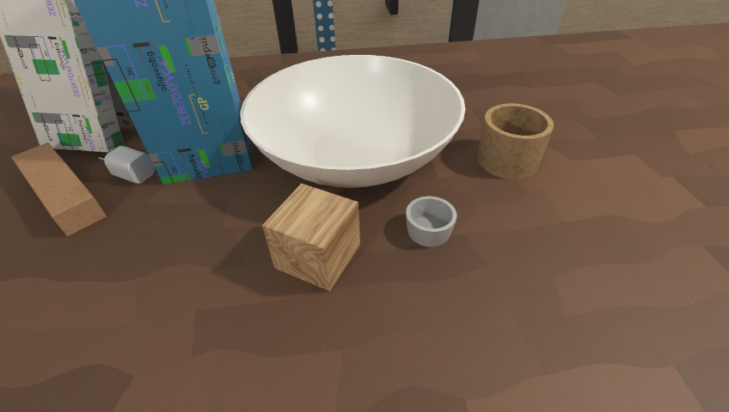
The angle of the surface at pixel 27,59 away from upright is 17 deg.
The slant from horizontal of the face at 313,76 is 62 deg.
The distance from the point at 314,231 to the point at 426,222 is 10 cm.
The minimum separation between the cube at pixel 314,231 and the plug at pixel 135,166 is 17 cm.
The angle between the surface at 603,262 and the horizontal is 0 deg.
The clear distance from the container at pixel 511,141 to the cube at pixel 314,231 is 14 cm.
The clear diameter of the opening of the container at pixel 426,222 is 3 cm.
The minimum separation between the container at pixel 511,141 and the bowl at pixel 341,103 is 2 cm.
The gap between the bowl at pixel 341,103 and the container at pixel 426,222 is 2 cm.
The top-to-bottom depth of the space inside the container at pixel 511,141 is 4 cm.
